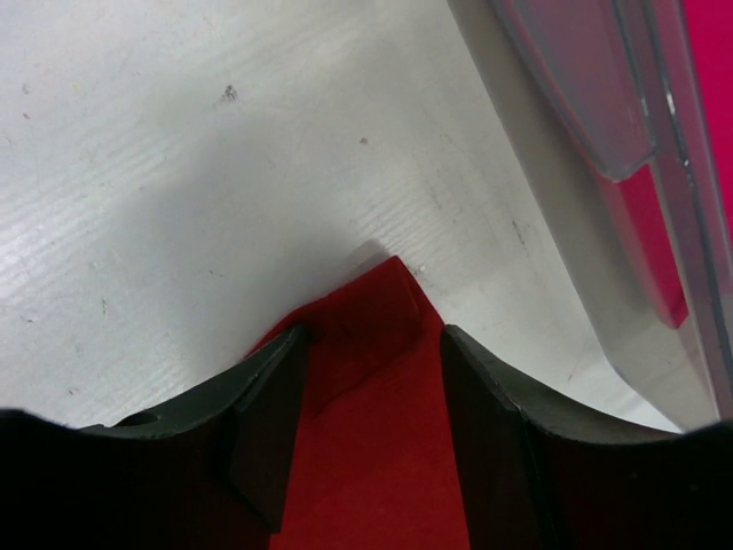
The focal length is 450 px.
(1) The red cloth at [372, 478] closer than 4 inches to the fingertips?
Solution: yep
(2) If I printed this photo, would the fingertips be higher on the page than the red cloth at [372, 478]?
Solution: yep
